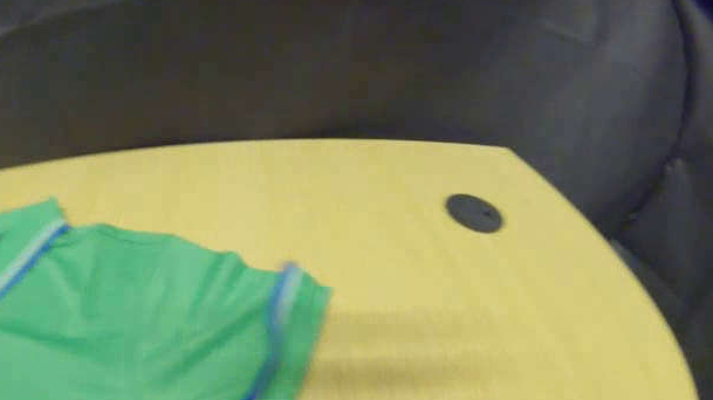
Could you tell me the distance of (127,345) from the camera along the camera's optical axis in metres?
0.147

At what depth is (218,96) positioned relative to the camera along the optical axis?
1.124ft

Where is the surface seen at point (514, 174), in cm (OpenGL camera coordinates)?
(18.5, 4.0, -40.7)

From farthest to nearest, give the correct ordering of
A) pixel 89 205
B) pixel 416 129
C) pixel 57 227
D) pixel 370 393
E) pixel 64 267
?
1. pixel 416 129
2. pixel 89 205
3. pixel 57 227
4. pixel 64 267
5. pixel 370 393

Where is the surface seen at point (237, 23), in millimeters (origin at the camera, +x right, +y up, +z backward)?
(-91, 189, -299)

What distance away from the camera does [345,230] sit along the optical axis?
26.6cm

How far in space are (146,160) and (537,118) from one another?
0.460m

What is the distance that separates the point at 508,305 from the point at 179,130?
347 millimetres

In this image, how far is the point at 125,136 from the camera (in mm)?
337

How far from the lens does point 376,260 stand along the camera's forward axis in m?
0.243

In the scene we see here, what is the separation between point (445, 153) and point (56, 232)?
391mm

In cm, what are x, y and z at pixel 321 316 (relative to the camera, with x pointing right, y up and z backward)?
(-1.7, -7.0, -19.3)

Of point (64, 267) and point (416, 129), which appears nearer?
point (64, 267)

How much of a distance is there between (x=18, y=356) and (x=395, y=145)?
15.80 inches

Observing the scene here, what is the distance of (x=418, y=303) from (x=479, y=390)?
69 millimetres

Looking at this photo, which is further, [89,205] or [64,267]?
[89,205]

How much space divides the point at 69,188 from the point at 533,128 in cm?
52.9

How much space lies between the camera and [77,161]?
0.321 m

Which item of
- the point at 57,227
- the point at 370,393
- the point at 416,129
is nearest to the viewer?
the point at 370,393

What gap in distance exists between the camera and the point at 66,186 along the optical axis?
277mm

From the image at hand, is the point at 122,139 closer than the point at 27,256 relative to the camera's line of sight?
No

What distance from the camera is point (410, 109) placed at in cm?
40.6

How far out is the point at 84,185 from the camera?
28.1cm
